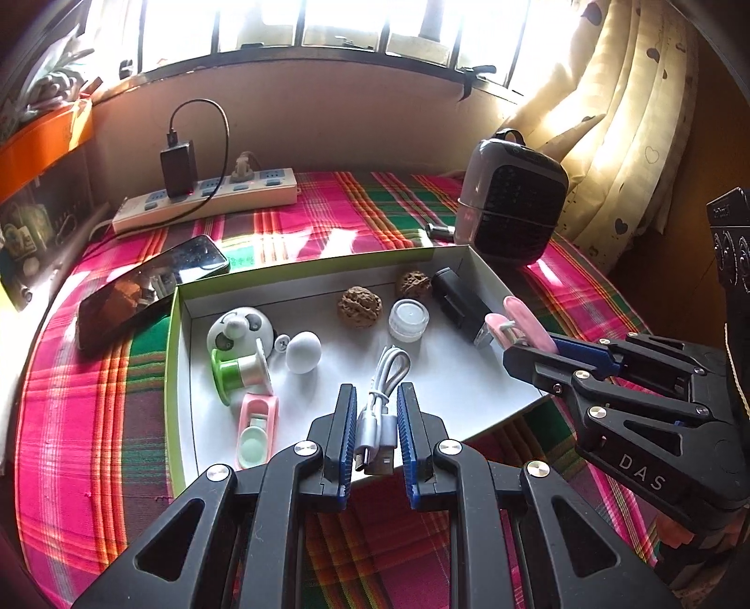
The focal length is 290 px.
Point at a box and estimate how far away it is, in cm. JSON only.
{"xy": [462, 383], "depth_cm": 18.8}
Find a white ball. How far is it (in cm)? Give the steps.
Pixel: (303, 350)
Edges: (302, 332), (304, 373)
Size in pixels = √((304 − 302)² + (373 − 332)²) = 41 px
Real size ≈ 2.5 cm
Depth = focal length × real size / size in pixels = 290 × 2.5 / 41 = 17.7 cm
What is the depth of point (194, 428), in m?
0.135
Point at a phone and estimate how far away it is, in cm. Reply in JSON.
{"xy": [139, 297], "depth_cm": 18.1}
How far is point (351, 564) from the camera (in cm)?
10.5
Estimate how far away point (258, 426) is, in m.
0.129
